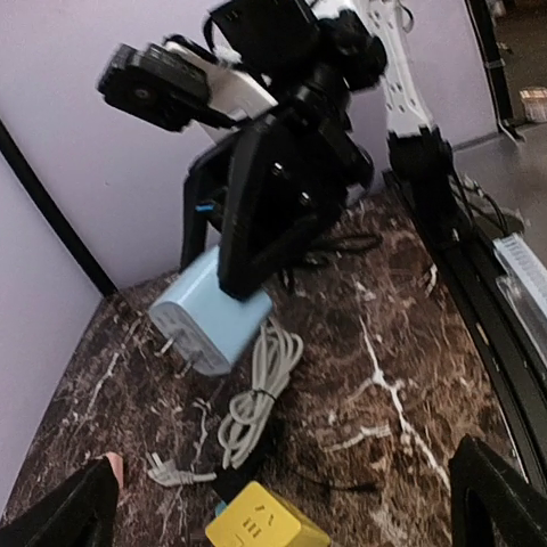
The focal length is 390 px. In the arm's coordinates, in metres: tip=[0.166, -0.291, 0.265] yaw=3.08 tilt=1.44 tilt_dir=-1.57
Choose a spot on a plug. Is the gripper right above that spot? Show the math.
Plug: at (211, 319)
Going straight down, the gripper lands: below the image
Gap right in the image ≈ -0.023 m
Gap up in the image ≈ 0.076 m
Image right, in the arm's axes = (cos(yaw), sin(yaw)) = (cos(3.08), sin(3.08)) = (-0.998, 0.062)
Image up, in the arm's axes = (-sin(yaw), cos(yaw)) = (-0.062, -0.998)
Move = gap right · image right + gap up · image up = -0.023 · (-0.998, 0.062) + 0.076 · (-0.062, -0.998) = (0.018, -0.077) m
Goal = tip + move = (0.166, -0.291) + (0.018, -0.077) = (0.184, -0.368) m
Distance to move = √(0.018² + (-0.077)²) = 0.079 m
Lined up (within 0.02 m)? 0.079 ≥ 0.02, so no
